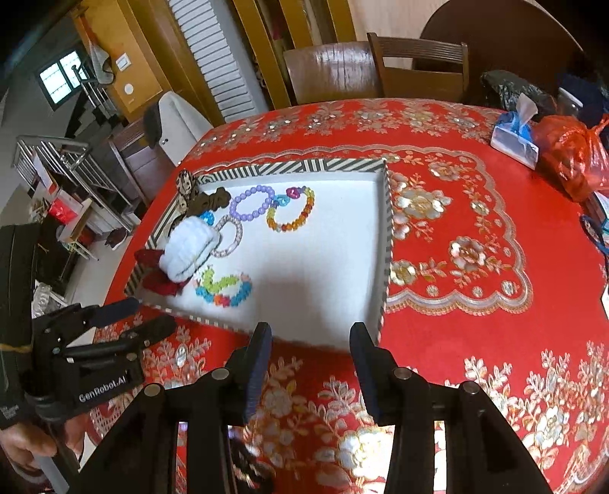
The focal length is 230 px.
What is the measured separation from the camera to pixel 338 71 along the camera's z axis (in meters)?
0.667

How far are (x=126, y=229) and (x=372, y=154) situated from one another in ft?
7.746

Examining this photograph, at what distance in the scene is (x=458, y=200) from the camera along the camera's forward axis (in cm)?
25.1

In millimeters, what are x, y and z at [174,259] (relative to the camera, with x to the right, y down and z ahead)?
(-160, -13, 252)

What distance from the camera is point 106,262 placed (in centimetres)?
170.4

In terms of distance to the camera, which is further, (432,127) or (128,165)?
(128,165)

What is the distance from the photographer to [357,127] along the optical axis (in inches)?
15.08

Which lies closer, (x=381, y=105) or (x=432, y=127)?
(x=432, y=127)

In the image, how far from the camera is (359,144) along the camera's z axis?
350 millimetres

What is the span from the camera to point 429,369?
0.563 ft

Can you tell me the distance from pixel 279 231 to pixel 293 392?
0.183 metres

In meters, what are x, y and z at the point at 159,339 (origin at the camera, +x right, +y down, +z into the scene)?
(-0.114, 0.054, 0.150)

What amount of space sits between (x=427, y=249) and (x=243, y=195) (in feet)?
0.858

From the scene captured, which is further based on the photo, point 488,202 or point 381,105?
point 381,105

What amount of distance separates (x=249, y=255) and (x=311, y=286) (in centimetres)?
9.0

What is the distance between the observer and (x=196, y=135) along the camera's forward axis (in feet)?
2.385

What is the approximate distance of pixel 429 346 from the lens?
7.16 inches

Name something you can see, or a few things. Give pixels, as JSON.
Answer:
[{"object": "tissue pack", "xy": [514, 135]}, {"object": "multicoloured flower bracelet", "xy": [223, 290]}, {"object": "striped-rim tray", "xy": [385, 243]}, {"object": "red plastic bag", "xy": [571, 156]}]
